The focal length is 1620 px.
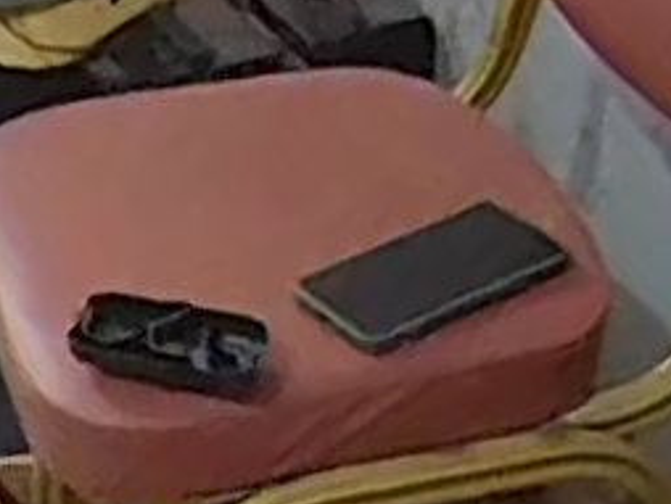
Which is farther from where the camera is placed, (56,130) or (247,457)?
(56,130)

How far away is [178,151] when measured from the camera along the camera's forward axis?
134.1 cm

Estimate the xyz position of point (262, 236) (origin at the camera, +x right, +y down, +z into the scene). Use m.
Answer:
(-0.060, -0.013, 1.342)

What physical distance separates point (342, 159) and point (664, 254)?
0.35 metres

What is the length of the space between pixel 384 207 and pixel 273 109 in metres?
0.12

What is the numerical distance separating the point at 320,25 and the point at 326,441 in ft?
3.06

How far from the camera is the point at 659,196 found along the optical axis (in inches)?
56.11

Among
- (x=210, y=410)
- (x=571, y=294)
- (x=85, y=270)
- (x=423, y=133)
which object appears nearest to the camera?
(x=210, y=410)

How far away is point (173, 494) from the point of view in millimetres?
934

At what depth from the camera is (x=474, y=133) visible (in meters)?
1.20

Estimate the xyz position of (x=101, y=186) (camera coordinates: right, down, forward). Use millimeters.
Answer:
(-197, -56, 1360)

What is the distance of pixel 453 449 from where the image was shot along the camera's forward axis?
3.145 ft

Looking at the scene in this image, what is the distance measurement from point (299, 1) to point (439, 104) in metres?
0.64

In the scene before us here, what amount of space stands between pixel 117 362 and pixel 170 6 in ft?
2.86

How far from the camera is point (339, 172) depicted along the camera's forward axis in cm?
129.8

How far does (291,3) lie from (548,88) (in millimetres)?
483

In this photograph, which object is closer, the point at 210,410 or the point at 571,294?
the point at 210,410

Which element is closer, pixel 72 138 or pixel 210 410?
pixel 210 410

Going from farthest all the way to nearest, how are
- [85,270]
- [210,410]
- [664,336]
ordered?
1. [664,336]
2. [85,270]
3. [210,410]

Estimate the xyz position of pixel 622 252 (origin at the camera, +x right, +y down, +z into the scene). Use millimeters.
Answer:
(264, 1, 1535)

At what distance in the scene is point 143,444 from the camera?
36.11 inches

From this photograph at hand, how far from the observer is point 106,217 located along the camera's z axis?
4.503 ft

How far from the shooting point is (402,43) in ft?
5.89
